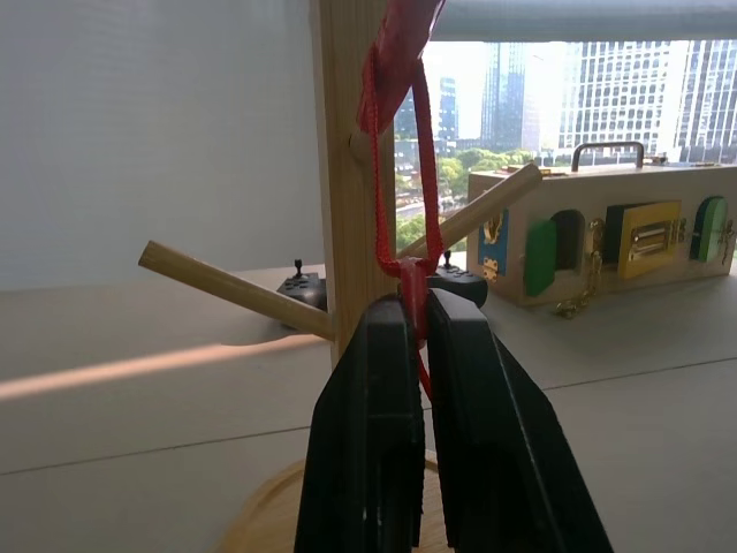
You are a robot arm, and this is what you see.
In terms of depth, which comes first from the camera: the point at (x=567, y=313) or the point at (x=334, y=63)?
point at (x=334, y=63)
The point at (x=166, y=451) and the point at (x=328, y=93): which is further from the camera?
point at (x=166, y=451)
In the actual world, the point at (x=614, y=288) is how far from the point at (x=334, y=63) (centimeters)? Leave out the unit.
45.4
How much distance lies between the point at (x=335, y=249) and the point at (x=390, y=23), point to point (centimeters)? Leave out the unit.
7.3
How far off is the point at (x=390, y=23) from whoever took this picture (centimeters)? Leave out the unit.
9.3
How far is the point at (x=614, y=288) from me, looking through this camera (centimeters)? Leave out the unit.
49.0
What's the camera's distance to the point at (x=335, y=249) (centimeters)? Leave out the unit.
15.0
